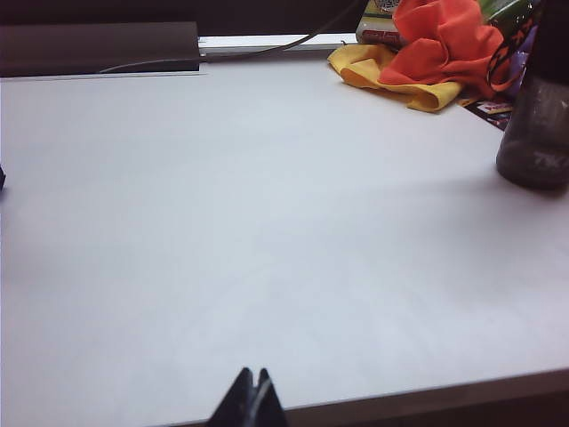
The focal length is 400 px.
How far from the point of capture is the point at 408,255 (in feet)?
1.001

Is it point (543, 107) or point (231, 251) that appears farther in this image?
point (543, 107)

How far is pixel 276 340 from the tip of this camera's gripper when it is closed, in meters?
0.152

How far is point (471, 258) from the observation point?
0.305 meters

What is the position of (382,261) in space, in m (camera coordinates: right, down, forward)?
(0.069, 0.036, 0.300)

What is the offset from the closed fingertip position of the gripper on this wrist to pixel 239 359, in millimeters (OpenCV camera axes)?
(-20, 47, 136)

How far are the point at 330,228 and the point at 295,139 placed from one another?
0.162m

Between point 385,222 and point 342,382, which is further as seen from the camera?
point 385,222

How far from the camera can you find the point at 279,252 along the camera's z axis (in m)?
0.306

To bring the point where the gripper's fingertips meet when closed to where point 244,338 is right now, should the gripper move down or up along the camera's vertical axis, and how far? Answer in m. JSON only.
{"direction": "down", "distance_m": 0.039}

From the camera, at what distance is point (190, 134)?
0.464 metres

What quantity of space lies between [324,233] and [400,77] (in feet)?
1.134

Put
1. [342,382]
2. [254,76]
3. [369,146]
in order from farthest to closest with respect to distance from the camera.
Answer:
1. [254,76]
2. [369,146]
3. [342,382]

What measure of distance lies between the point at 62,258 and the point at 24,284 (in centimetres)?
3.0

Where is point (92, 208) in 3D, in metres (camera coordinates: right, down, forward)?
(-0.167, -0.003, 0.345)

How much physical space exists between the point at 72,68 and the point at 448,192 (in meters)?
0.602

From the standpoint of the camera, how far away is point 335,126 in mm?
486

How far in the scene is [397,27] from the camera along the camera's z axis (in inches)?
22.78

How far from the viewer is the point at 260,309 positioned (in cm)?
26.1

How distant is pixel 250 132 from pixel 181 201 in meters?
0.148

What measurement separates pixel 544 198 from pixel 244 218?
0.272 meters

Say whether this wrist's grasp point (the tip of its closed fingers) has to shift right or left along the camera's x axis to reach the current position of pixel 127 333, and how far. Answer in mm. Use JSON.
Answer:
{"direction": "left", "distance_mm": 89}

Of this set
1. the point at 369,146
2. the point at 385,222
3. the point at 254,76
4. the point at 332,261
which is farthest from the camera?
the point at 254,76

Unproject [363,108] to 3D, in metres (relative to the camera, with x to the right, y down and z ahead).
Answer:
(0.097, -0.137, 0.534)

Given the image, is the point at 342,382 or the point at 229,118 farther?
the point at 229,118

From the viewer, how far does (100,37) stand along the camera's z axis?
66.7 centimetres

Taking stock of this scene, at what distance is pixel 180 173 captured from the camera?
1.292ft
